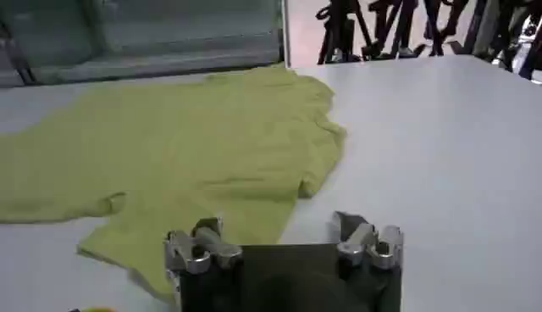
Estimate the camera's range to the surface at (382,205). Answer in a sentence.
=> The scene depth at the surface at (382,205) is 24.0cm.
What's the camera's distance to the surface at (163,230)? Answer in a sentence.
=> Judging by eye, the surface at (163,230) is 23.7cm from the camera.
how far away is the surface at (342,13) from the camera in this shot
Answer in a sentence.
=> From the viewpoint of this photo, the surface at (342,13) is 102.7cm away.
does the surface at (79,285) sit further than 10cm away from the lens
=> yes
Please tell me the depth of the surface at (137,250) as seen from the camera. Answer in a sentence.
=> The surface at (137,250) lies at roughly 22.0cm from the camera.
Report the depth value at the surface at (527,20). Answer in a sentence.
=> From the lens, the surface at (527,20) is about 111.0cm away.
